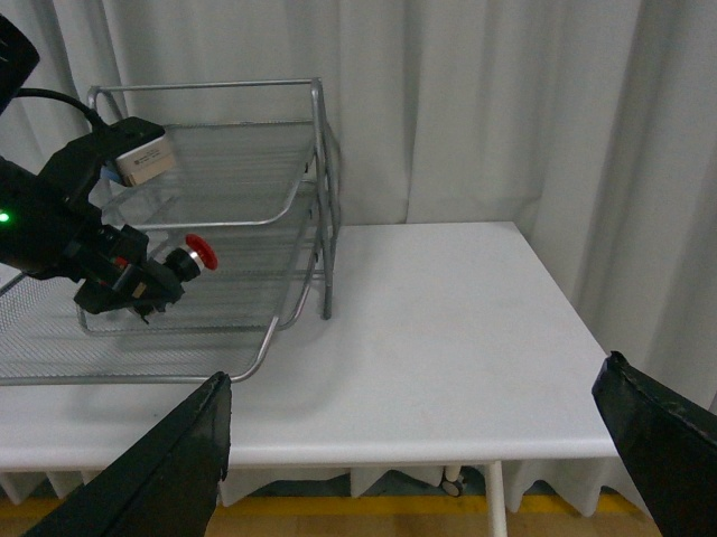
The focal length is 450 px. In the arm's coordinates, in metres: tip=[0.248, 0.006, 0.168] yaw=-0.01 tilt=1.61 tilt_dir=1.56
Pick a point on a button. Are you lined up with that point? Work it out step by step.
Button: pixel (199, 253)
Where the gripper would land if lowered vertically: below the image
Error right in the image ~ -0.161 m
Error up in the image ~ 0.294 m
Image right, in the arm's axes = (cos(yaw), sin(yaw)) = (cos(-0.01), sin(-0.01)) = (1.000, -0.010)
Image up, in the arm's axes = (-sin(yaw), cos(yaw)) = (0.010, 1.000)
Move = error right * image right + error up * image up = -0.161 * (1.000, -0.010) + 0.294 * (0.010, 1.000) = (-0.158, 0.296) m
New position = tip + move = (0.248, 0.006) + (-0.158, 0.296) = (0.090, 0.302) m
Length of the move = sqrt((-0.158)**2 + 0.296**2) = 0.336 m
Lined up (within 0.02 m)? 0.336 >= 0.02, so no
